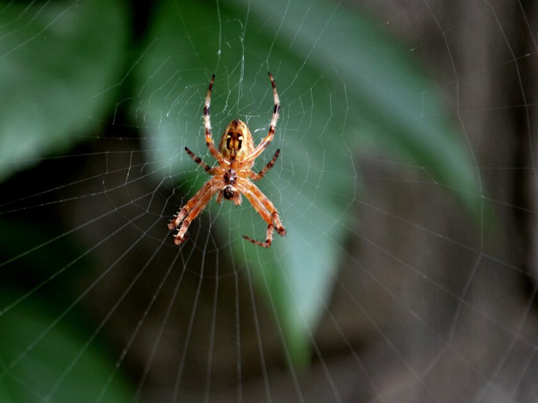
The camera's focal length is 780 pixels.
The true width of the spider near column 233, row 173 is seventeen millimetres.
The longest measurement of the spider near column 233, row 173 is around thirty millimetres.
